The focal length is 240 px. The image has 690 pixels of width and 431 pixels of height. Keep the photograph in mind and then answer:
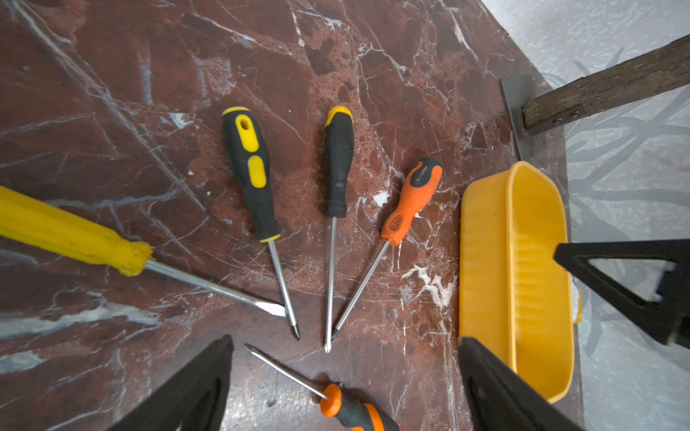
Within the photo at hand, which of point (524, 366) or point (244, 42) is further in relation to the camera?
point (524, 366)

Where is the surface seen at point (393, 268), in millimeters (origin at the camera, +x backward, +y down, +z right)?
(-242, 51, 50)

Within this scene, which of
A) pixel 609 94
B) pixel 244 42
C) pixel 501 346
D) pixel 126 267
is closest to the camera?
pixel 126 267

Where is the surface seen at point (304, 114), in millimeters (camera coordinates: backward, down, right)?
(-206, -80, -32)

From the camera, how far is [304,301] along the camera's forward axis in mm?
189

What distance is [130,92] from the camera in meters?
0.143

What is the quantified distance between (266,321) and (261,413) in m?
0.056

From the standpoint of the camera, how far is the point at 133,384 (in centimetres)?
13.1

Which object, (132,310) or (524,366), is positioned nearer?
(132,310)

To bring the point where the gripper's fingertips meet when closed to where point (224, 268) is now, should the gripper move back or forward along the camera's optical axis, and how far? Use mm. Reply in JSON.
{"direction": "forward", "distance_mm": 66}

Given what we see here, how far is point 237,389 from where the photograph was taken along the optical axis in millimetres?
158

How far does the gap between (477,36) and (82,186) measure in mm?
508

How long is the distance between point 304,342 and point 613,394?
70.7cm

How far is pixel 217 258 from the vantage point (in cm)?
15.9

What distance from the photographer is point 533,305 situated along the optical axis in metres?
0.344

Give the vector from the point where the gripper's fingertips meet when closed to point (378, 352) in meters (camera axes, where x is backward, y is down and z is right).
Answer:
(-0.127, 0.068, 0.033)

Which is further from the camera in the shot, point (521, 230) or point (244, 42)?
point (521, 230)

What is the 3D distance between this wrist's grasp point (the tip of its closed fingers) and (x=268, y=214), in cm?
9.9

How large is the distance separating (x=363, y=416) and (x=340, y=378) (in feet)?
0.097

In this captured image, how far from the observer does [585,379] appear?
0.529 metres

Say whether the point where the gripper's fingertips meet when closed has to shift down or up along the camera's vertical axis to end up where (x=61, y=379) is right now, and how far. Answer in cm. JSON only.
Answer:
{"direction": "down", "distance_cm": 2.5}

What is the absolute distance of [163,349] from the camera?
0.140 m

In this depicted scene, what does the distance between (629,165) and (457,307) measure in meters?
0.596

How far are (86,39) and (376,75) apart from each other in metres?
0.221

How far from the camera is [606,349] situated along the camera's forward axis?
51.3 cm

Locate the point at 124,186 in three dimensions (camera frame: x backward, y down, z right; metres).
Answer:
(-0.137, -0.015, -0.124)

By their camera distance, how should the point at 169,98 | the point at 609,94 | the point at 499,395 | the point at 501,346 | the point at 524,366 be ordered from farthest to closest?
the point at 609,94 > the point at 524,366 > the point at 501,346 > the point at 169,98 > the point at 499,395
